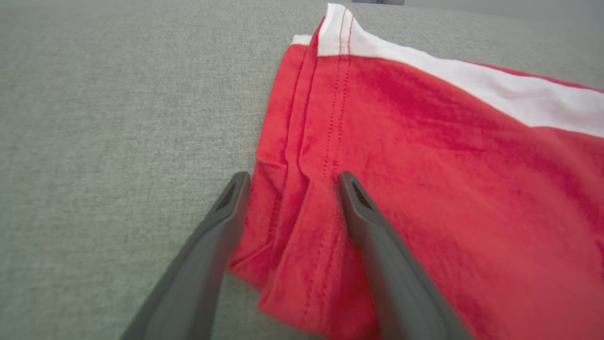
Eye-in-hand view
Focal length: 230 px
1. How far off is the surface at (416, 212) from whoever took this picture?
9.8 cm
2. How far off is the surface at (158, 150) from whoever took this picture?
10.7 cm
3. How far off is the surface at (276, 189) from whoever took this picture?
10.3 cm
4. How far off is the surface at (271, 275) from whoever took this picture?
8.3 cm
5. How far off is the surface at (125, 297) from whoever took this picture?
7.8 cm
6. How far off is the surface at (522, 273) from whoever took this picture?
8.8 cm
